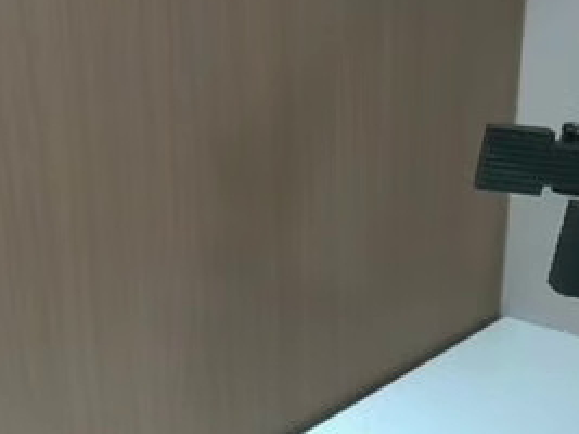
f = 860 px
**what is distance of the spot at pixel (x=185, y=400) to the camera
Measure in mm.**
511 mm.

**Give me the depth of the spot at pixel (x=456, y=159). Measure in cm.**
69.0 cm.

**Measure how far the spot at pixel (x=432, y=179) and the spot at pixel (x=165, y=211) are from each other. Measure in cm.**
26.5 cm.

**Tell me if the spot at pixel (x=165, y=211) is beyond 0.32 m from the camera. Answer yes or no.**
Yes.

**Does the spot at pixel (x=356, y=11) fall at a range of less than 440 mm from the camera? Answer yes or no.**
No.

